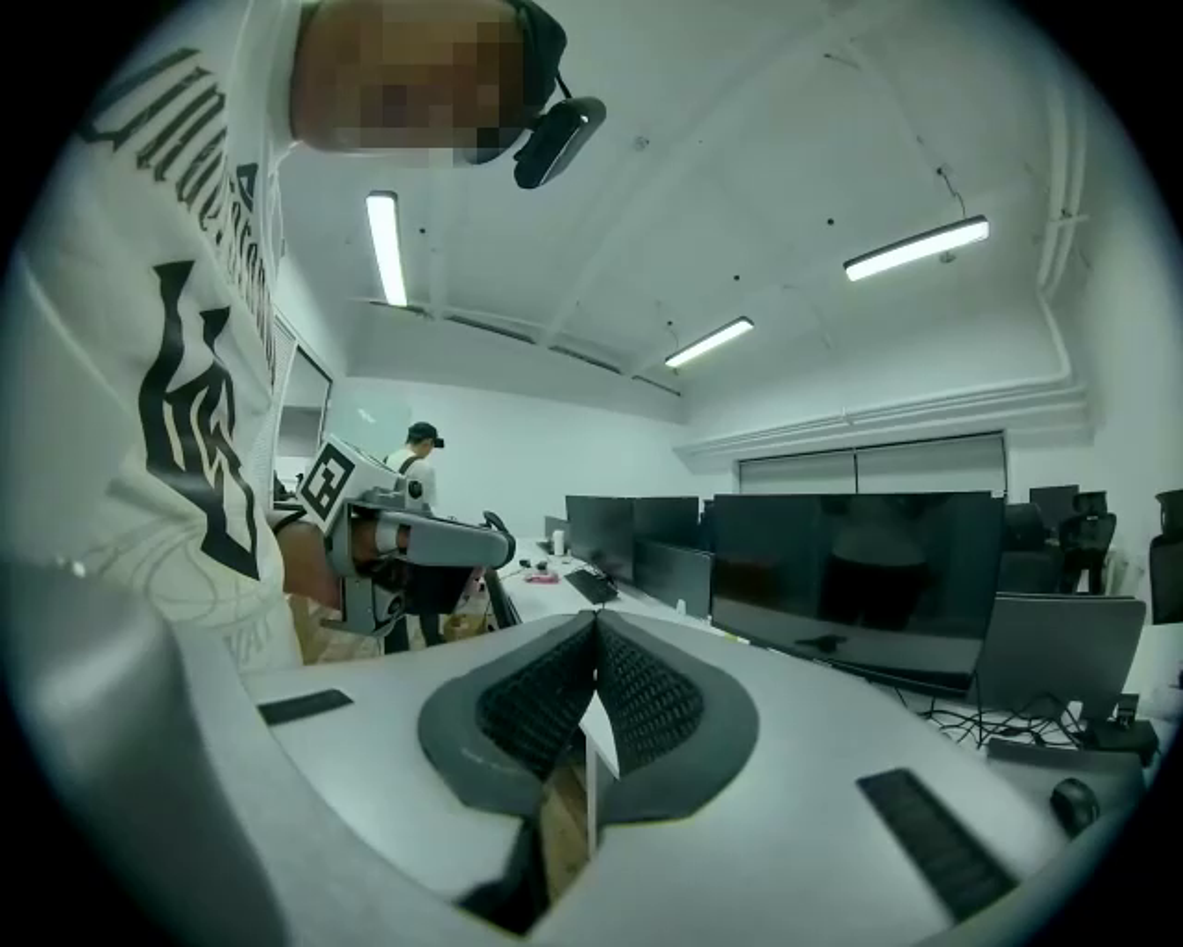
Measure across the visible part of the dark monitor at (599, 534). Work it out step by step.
True size ≈ 35.7 cm
Endpoints: (599, 498), (599, 568)
Size in the image = 568 − 498 = 70 px
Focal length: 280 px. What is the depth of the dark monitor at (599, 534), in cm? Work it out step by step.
Distance from the camera = focal length × true size ÷ size in the image = 280 × 35.7 ÷ 70 = 142.8 cm
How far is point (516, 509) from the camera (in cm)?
335.1
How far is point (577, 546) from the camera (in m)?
1.595
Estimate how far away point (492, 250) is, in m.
2.254
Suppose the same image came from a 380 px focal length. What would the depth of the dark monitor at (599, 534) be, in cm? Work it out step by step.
Distance from the camera = focal length × true size ÷ size in the image = 380 × 35.7 ÷ 70 = 193.8 cm
